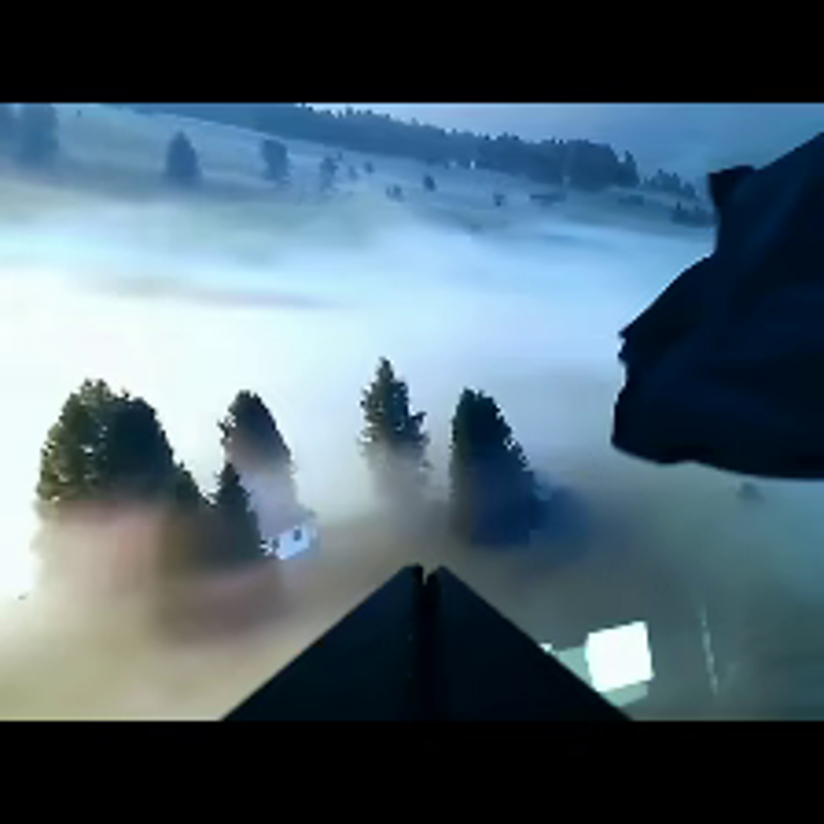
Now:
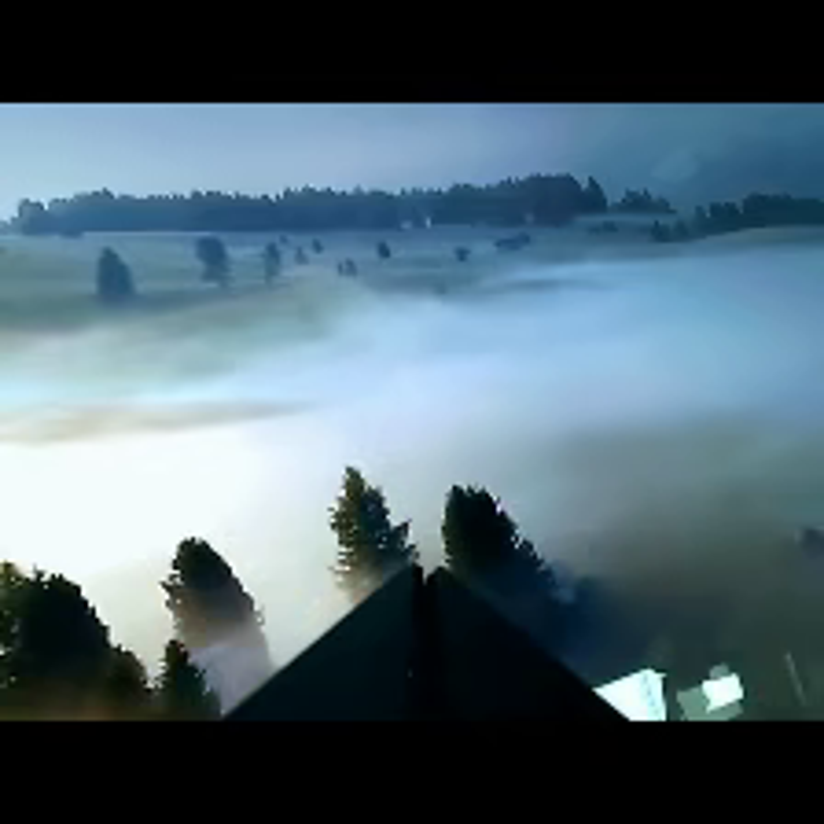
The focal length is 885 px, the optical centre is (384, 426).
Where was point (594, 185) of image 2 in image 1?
[630, 160]
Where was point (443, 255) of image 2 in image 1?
[482, 197]
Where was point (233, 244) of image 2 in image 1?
[294, 151]
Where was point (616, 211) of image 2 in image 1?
[645, 188]
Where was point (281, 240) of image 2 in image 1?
[338, 156]
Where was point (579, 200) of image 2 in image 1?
[612, 171]
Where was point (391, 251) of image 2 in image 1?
[436, 185]
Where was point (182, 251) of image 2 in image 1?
[247, 148]
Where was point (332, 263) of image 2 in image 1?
[381, 185]
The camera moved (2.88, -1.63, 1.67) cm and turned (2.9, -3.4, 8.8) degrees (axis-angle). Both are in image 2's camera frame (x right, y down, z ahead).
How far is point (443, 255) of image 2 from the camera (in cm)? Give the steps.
Same point in image 1: (482, 197)
Lens distortion: small
With the camera's turn undone = (482, 197) rotated by (-2.9, 3.4, -8.8) degrees = (501, 226)
Disparity in x = 501 - 443 = 58 px
Pixels from centre = 501 - 384 = 117 px
Depth = (focal length * move right - pixels from centre * move ahead) / disparity = (885 * 2.88 - 117 * 1.67) / 58 = (2548.8 - 195.39) / 58 = 2353.41 / 58 = 40.6 cm
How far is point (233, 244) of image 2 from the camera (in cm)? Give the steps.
Same point in image 1: (294, 151)
Lens distortion: small
With the camera's turn undone = (294, 151) rotated by (-2.9, 3.4, -8.8) degrees = (311, 213)
Disparity in x = 311 - 233 = 78 px
Pixels from centre = 311 - 384 = -73 px
Depth = (focal length * move right - pixels from centre * move ahead) / disparity = (885 * 2.88 - (-73) * 1.67) / 78 = (2548.8 - (-121.91)) / 78 = 2670.71 / 78 = 34.2 cm
